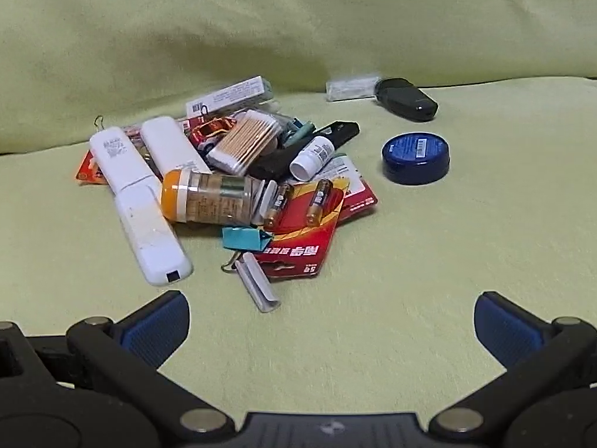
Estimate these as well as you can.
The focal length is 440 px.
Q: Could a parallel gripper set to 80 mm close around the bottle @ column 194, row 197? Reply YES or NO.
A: YES.
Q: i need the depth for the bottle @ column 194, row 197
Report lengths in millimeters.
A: ~354 mm.
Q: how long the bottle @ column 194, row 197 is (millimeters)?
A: ~81 mm.
